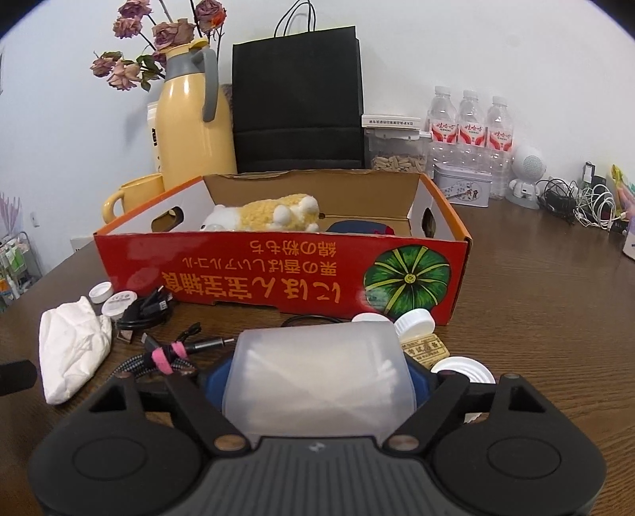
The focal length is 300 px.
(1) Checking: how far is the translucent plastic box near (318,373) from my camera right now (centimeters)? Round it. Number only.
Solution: 11
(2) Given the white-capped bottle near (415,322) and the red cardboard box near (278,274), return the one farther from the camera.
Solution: red cardboard box
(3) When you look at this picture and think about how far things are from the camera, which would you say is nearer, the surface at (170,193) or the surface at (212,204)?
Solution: surface at (170,193)
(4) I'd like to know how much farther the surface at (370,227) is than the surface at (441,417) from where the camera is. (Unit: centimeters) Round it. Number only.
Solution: 24
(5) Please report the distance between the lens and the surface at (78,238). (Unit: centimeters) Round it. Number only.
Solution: 93
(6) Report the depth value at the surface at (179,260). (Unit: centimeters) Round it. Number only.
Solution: 22
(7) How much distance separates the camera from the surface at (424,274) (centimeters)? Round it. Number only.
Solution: 18
